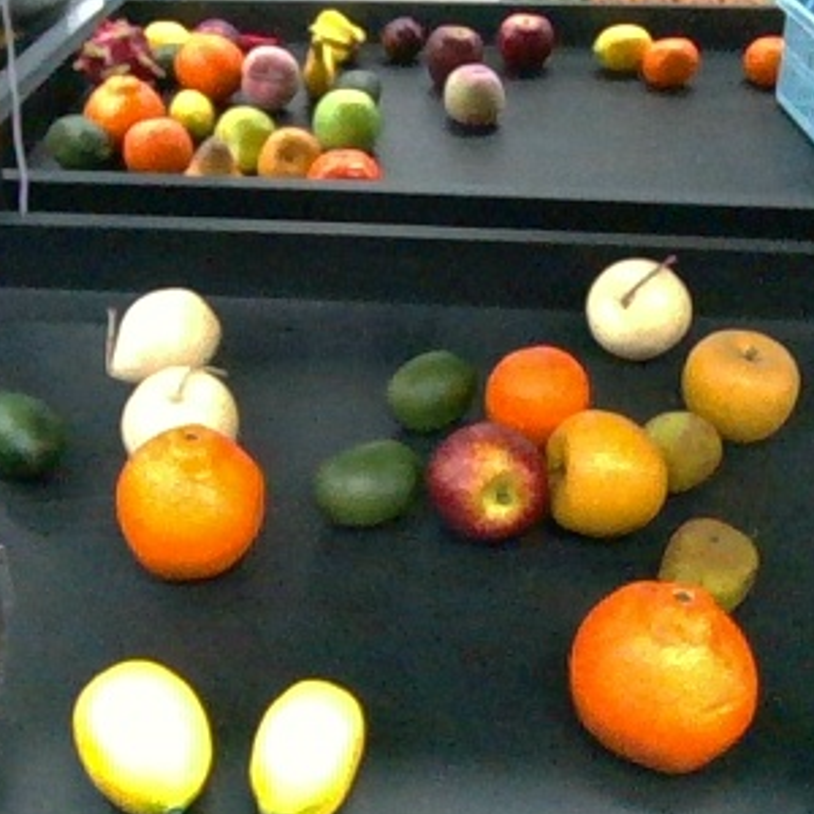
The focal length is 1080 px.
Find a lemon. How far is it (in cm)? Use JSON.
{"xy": [307, 755], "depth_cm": 55.1}
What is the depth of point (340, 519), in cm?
75.2
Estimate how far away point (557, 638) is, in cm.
66.8
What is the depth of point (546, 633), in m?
0.673
